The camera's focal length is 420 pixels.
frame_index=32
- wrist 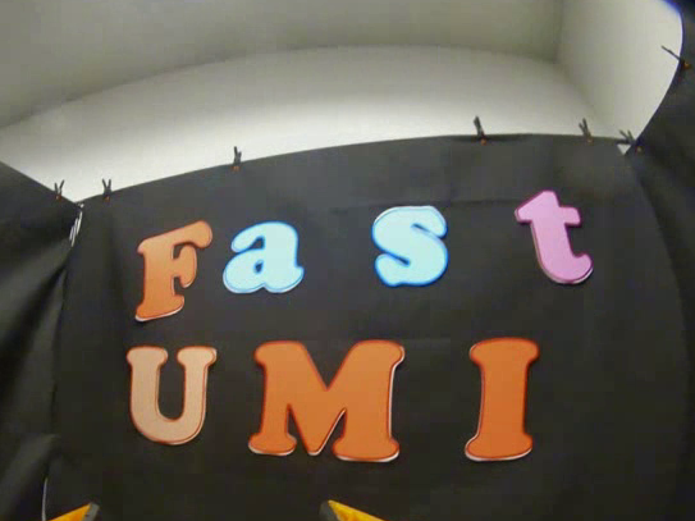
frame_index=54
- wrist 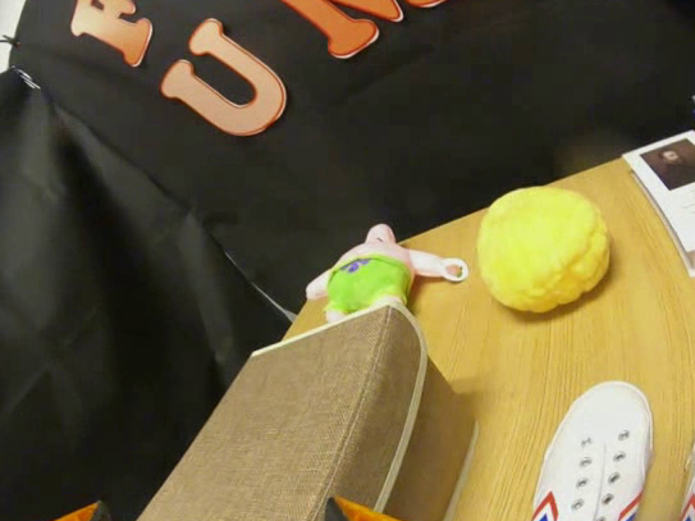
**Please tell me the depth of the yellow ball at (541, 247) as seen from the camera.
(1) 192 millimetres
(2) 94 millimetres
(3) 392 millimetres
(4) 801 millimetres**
3

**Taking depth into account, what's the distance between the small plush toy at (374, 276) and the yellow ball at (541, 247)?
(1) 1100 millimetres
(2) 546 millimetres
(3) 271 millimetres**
3

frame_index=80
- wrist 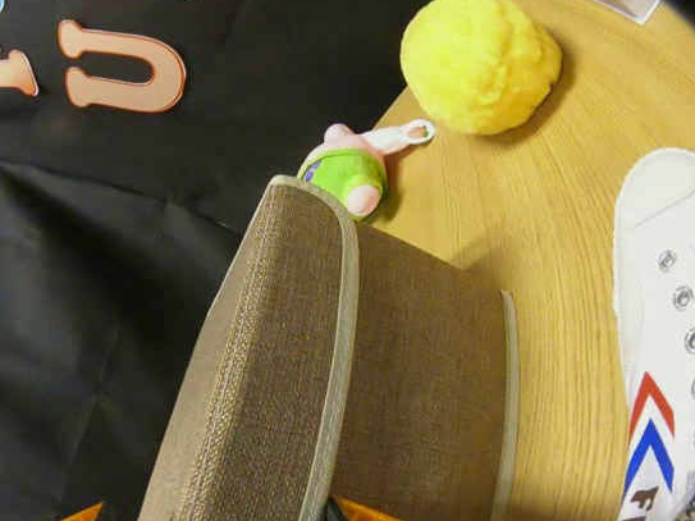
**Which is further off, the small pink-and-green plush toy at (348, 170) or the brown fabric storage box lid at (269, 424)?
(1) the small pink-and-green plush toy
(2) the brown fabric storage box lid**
1

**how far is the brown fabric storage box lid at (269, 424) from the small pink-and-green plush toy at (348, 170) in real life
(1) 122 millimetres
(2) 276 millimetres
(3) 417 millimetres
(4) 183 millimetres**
3

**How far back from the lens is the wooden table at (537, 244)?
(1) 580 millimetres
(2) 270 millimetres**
2

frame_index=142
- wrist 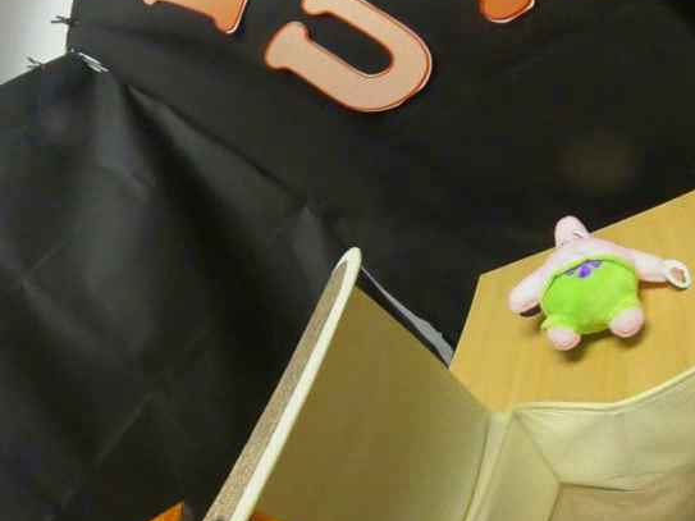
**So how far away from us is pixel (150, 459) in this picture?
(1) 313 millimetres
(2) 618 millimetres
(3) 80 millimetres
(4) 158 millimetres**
2

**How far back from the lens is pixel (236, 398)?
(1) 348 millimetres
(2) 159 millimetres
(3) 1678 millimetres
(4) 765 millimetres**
4

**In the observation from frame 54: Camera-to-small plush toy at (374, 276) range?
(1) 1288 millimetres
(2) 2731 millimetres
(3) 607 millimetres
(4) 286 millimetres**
3

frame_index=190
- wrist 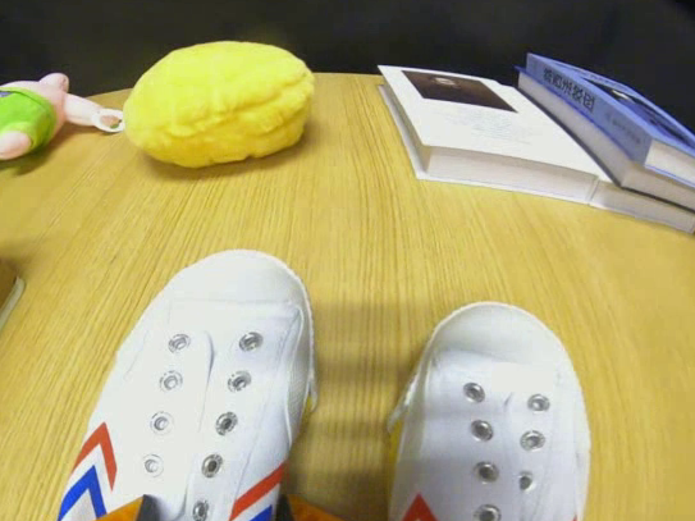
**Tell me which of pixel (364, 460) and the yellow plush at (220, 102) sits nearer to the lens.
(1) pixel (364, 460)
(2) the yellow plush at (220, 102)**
1

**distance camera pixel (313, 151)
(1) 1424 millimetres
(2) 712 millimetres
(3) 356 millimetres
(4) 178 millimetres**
3

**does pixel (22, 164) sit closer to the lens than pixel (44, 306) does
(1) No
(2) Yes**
1

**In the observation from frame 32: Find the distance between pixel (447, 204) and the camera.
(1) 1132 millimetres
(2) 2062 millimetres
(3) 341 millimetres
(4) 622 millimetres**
1

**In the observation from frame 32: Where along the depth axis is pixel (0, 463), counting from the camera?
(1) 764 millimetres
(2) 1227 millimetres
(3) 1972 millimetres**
1

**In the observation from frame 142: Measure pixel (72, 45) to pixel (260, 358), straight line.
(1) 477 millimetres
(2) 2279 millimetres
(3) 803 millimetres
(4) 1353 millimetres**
4

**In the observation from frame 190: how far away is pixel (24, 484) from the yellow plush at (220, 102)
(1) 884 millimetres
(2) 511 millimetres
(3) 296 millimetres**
3

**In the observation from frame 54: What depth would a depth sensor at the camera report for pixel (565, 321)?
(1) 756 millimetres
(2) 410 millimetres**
2

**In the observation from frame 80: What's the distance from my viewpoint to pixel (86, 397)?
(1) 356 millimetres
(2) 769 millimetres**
2

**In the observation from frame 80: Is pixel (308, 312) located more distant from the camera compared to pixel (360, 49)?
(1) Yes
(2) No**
2

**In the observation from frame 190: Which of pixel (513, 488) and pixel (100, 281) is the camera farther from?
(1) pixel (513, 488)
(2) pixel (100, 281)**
2

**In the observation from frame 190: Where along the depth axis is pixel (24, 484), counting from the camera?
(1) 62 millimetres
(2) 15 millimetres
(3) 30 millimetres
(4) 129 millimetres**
4

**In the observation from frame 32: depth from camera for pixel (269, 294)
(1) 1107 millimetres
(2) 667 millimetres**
1

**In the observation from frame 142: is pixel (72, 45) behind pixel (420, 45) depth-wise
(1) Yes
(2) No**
1

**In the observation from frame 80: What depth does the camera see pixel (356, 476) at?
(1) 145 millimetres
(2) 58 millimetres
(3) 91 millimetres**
1

